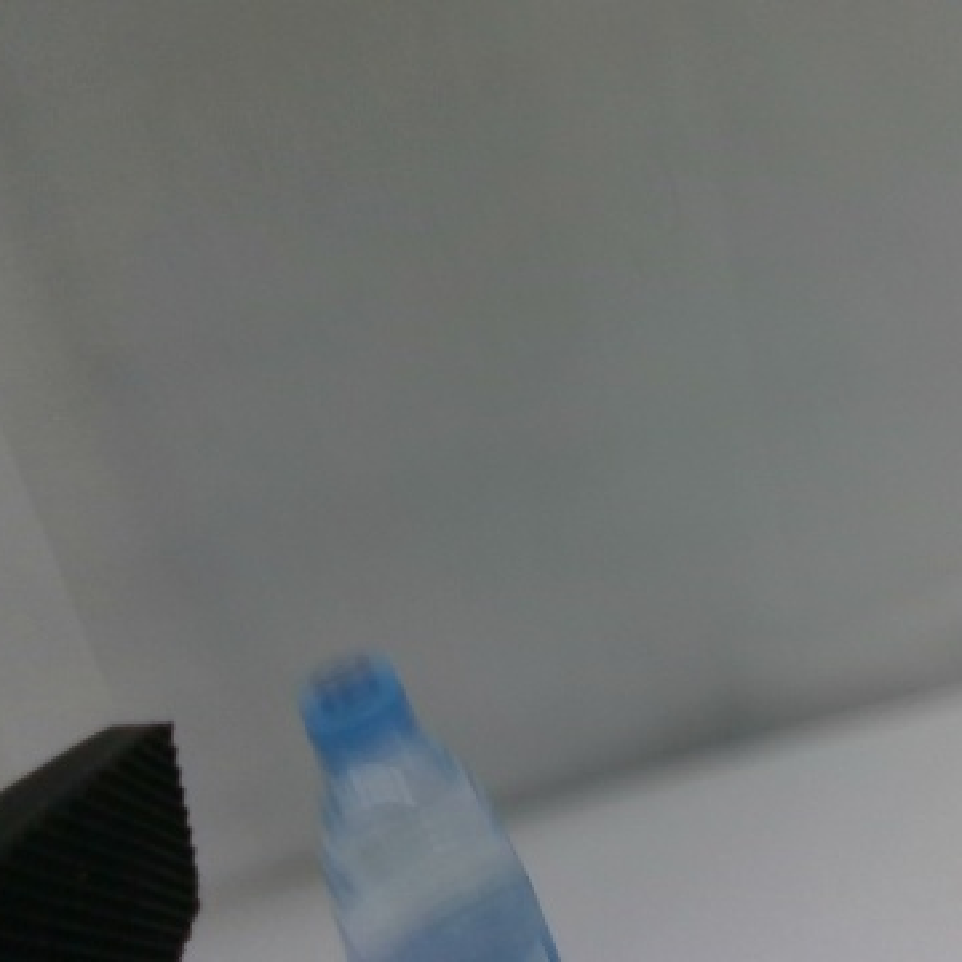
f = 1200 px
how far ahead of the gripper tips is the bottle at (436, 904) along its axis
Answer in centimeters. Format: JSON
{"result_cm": 20.6}

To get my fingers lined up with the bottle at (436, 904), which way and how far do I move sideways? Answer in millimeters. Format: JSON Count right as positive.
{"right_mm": -71}

